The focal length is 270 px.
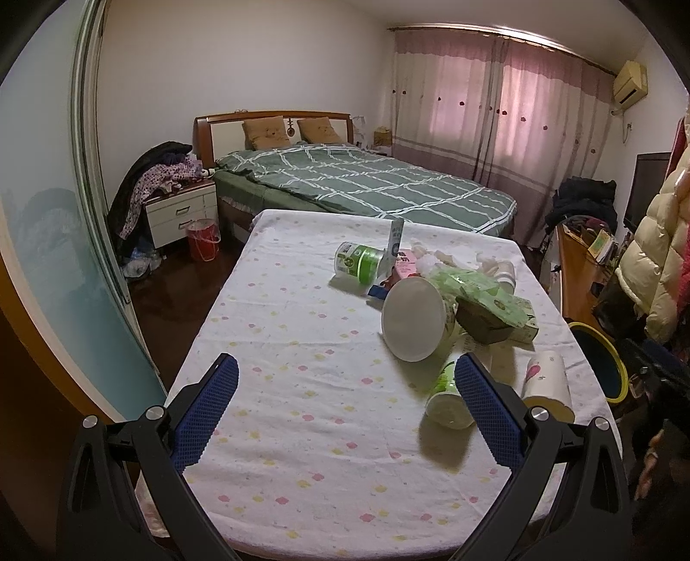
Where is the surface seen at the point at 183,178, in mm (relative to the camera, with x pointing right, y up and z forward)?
(-1183, 790, 1600)

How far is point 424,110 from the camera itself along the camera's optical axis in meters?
2.839

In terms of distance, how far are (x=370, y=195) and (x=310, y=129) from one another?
1.640m

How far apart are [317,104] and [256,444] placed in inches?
126.40

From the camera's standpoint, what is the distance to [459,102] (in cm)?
249.8

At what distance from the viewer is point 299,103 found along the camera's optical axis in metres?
2.360

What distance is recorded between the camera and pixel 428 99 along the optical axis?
271.6 cm

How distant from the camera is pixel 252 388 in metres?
0.254

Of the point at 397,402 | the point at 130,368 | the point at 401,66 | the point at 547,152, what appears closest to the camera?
the point at 397,402

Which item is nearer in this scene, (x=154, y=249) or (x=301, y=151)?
(x=154, y=249)

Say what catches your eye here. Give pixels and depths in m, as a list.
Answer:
- green wrapper [478,289]: 0.266 m
- small green-and-white cup [446,397]: 0.210 m
- red bucket [203,239]: 1.718 m
- flowered white cloth [302,345]: 0.310 m
- green-labelled tub [359,262]: 0.396 m
- green plaid bed [366,181]: 1.694 m

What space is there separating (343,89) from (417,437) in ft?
11.559

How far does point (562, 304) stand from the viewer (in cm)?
76.2

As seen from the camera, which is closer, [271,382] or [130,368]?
[271,382]

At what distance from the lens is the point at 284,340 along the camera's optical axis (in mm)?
315

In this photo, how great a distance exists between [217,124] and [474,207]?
216.5cm

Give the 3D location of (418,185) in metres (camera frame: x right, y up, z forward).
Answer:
(0.552, 0.719, 1.780)

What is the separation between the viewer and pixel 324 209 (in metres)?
1.270
